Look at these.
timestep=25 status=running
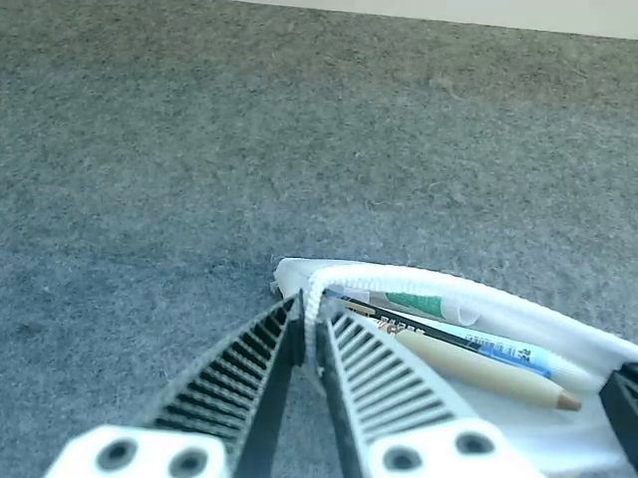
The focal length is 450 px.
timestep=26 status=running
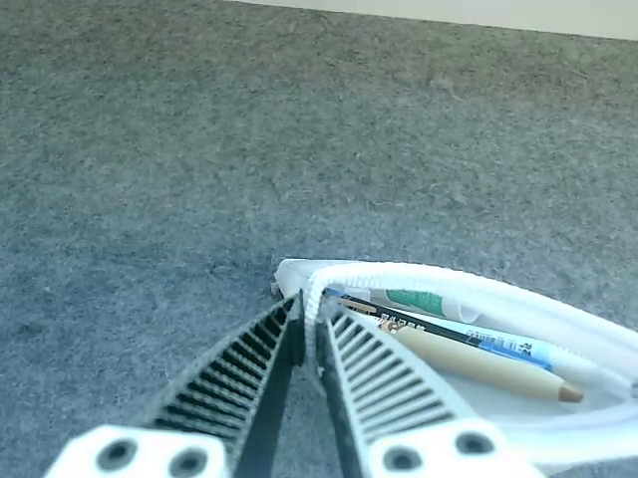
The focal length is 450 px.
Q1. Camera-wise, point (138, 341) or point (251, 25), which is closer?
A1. point (138, 341)

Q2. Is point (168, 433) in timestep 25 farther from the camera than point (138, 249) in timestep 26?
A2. no

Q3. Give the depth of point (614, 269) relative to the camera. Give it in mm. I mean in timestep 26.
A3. 336 mm

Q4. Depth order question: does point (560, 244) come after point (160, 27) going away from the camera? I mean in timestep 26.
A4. no

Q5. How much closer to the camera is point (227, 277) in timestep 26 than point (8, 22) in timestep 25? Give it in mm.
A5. 113 mm

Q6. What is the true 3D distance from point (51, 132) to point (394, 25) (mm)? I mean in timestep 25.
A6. 332 mm

